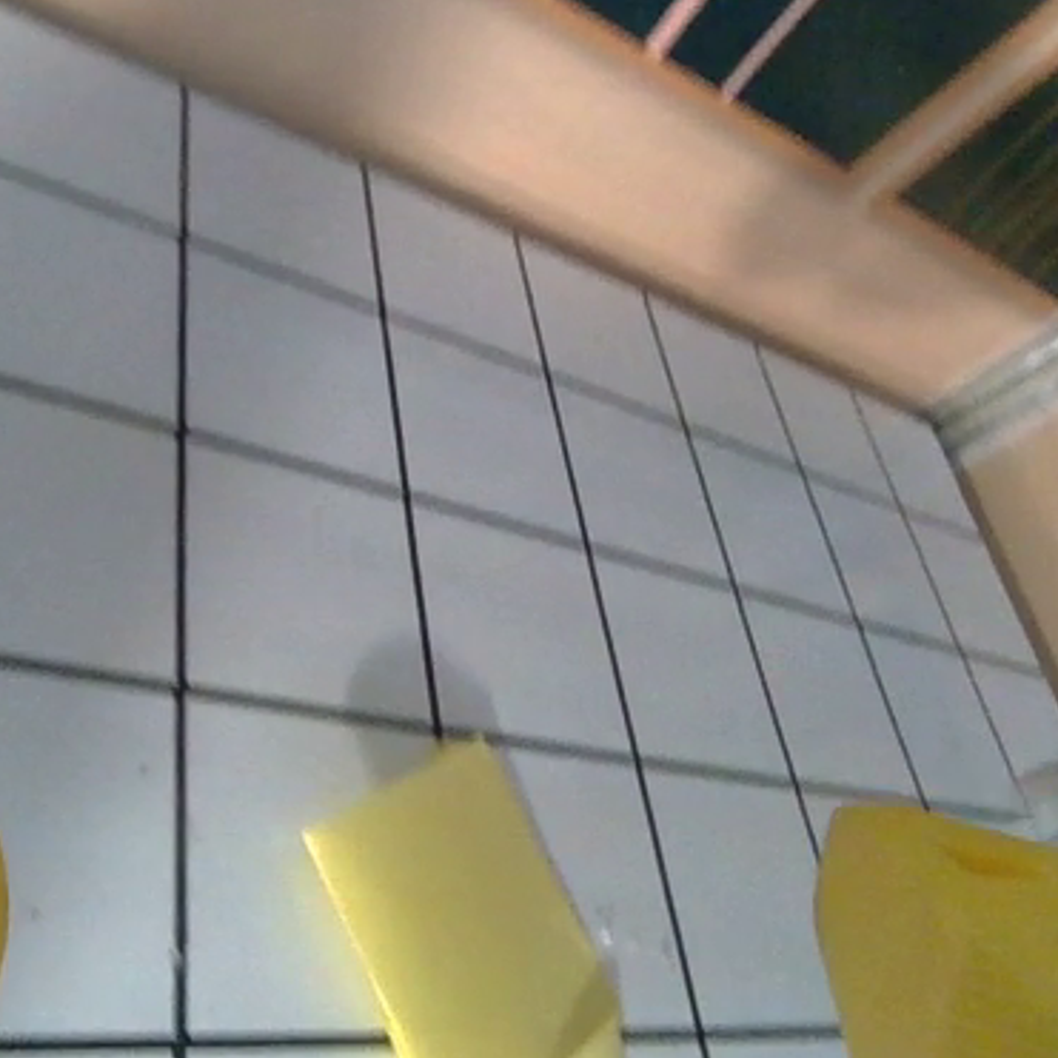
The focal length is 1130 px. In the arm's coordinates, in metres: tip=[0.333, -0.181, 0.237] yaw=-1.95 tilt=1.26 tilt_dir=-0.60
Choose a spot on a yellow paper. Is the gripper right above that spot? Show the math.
Yellow paper: at (483, 962)
Spot straight below the gripper: left of the image
Error right in the image ≈ 0.182 m
Error up in the image ≈ 0.080 m
Image right, in the arm's axes = (cos(yaw), sin(yaw)) = (cos(-1.95), sin(-1.95)) = (-0.370, -0.929)
Image up, in the arm's axes = (-sin(yaw), cos(yaw)) = (0.929, -0.370)
Move = error right × image right + error up × image up = 0.182 × (-0.370, -0.929) + 0.080 × (0.929, -0.370) = (0.007, -0.199) m
New position = tip + move = (0.333, -0.181) + (0.007, -0.199) = (0.340, -0.380) m
Length of the move = √(0.007² + (-0.199)²) = 0.199 m
Lined up (within 0.02 m)? 0.199 ≥ 0.02, so no
